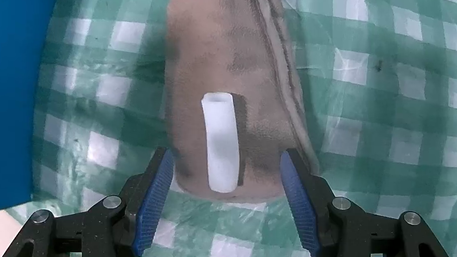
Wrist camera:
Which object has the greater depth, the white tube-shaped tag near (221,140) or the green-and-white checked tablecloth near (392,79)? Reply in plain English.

It's the green-and-white checked tablecloth.

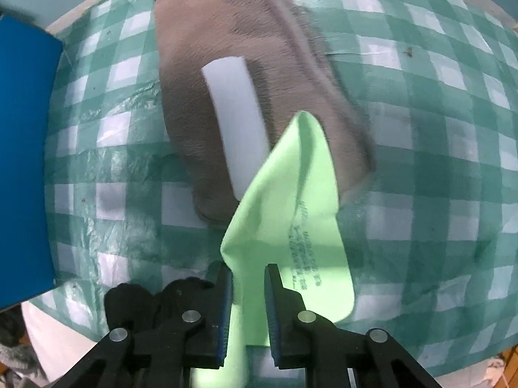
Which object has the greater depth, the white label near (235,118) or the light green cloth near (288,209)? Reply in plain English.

It's the light green cloth.

